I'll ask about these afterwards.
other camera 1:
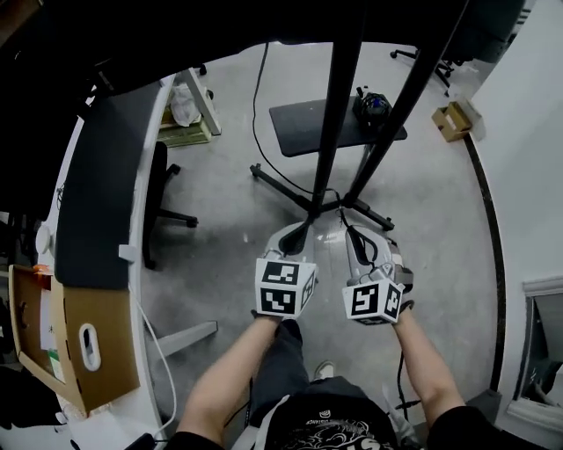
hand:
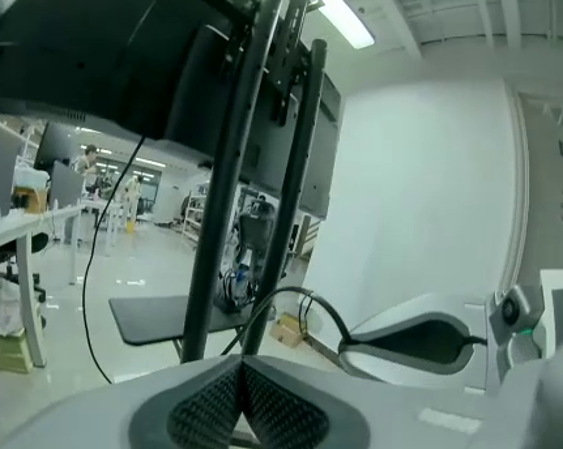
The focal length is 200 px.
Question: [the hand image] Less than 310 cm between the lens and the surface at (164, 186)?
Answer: no

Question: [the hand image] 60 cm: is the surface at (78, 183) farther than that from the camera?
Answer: yes

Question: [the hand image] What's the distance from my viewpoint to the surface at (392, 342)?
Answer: about 12.0 cm

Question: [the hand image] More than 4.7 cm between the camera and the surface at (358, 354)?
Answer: yes

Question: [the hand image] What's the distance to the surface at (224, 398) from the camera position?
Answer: about 5.3 cm

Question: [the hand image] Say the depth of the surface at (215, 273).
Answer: about 31.9 cm

